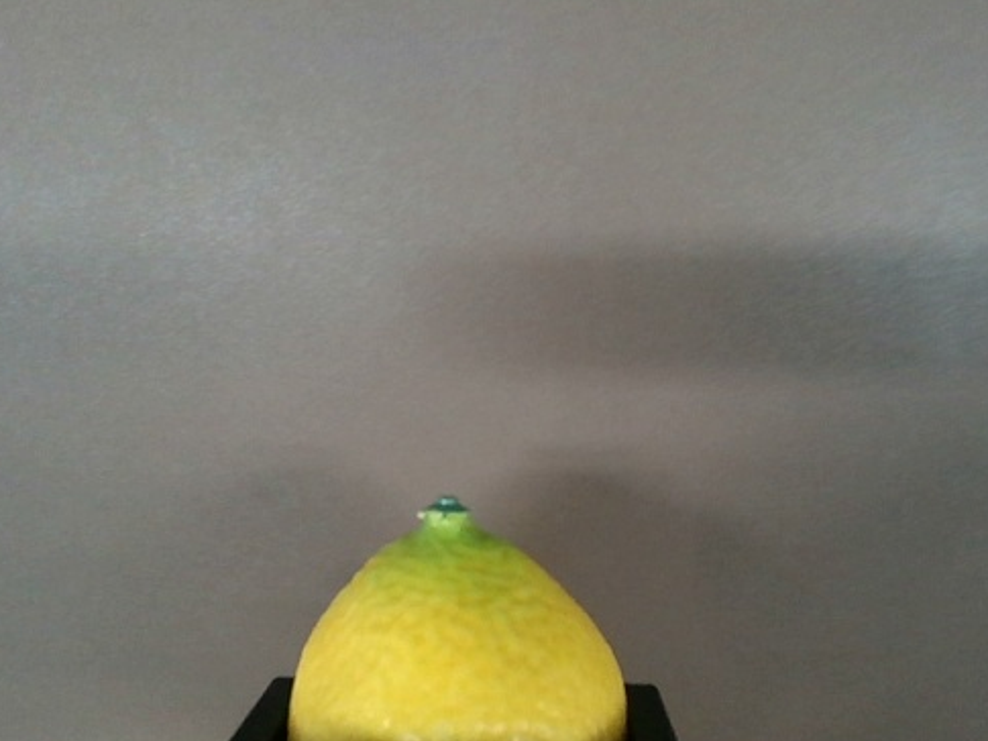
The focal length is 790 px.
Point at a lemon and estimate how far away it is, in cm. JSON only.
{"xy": [459, 697], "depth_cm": 11.9}
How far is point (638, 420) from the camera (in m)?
0.21
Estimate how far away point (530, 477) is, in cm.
21.0
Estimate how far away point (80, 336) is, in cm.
20.2
